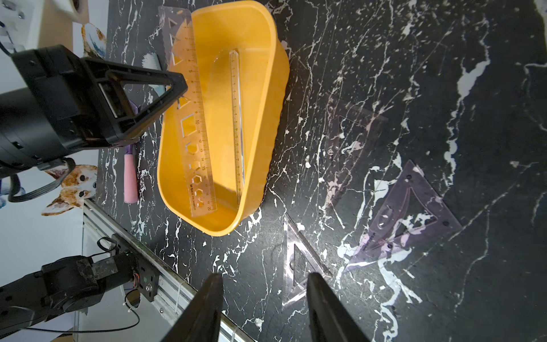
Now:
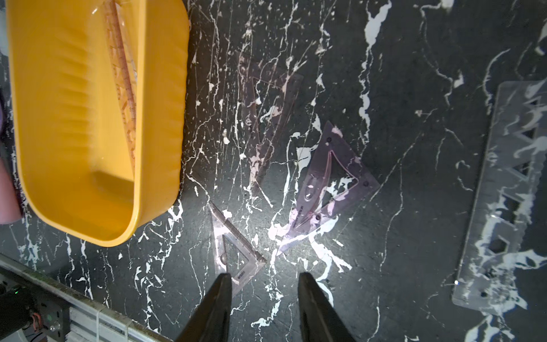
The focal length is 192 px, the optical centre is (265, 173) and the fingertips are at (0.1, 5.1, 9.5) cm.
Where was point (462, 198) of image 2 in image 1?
out of view
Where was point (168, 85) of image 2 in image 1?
[271, 119]
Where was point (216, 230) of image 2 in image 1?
[289, 239]
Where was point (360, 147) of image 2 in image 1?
[442, 188]
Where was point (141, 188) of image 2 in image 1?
[245, 198]
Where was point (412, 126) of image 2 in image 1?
[505, 176]
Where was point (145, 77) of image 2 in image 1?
[263, 116]
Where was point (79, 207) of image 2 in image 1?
[191, 201]
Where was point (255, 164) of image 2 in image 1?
[332, 189]
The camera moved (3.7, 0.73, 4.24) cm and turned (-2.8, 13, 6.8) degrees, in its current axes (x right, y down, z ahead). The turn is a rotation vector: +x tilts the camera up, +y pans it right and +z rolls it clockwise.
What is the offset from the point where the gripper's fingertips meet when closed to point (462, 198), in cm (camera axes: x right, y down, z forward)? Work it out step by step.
In image 1: out of view, so can't triangulate
Estimated depth ≈ 14.6 cm
Right of the camera ≈ 15.1 cm
Down from the camera ≈ 1.8 cm
Offset = (right, down, depth) − fingertips = (15.1, 1.8, 14.6) − (0.1, 5.1, 9.5) = (15.0, -3.3, 5.1) cm
Between the fingers? no
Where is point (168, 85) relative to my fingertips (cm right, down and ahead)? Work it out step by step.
In image 1: (271, 119)
Lens distortion: small
Corrected for the turn = (271, 119) rotated by (2.8, -13, -6.8) degrees = (219, 110)
Disparity in x = 219 − 168 = 51 px
Pixels from centre = 219 − 265 = -46 px
Depth = (focal length × move right − pixels from centre × move ahead) / disparity = (192 × 3.7 − (-46) × 4.24) / 51 = (710.4 − (-195.04)) / 51 = 905.44 / 51 = 17.8 cm
Right of the camera ≈ -9.1 cm
Down from the camera ≈ -7.6 cm
Offset = (right, down, depth) − fingertips = (-9.1, -7.6, 17.8) − (0.1, 5.1, 9.5) = (-9.2, -12.7, 8.3) cm
Between the fingers? no
